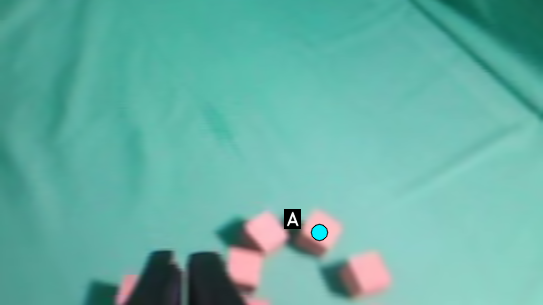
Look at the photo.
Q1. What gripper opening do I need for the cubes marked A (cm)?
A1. around 3 cm

